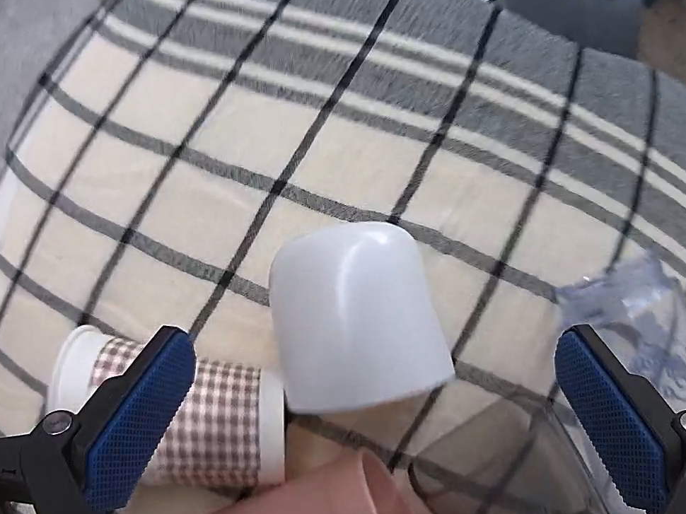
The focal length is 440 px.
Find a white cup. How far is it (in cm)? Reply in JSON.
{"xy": [358, 333], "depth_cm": 14.2}
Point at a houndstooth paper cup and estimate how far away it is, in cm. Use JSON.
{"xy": [225, 435], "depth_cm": 13.7}
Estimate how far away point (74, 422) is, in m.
0.062
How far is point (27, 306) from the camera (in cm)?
18.8
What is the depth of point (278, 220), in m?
0.212
